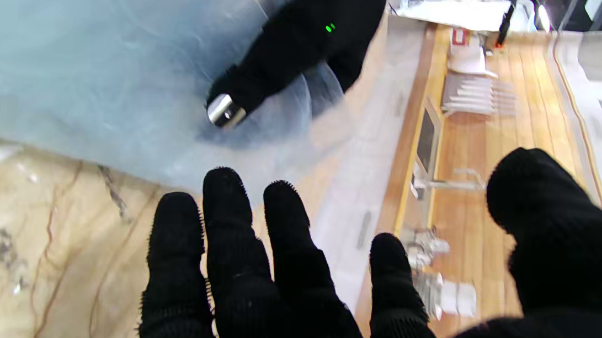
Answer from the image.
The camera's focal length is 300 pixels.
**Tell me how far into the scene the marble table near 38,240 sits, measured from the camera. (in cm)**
The marble table near 38,240 sits about 14.9cm away.

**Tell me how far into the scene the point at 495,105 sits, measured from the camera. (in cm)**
The point at 495,105 sits about 66.9cm away.

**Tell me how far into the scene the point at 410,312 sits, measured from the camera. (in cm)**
The point at 410,312 sits about 10.1cm away.

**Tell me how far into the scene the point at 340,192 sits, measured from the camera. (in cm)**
The point at 340,192 sits about 60.1cm away.

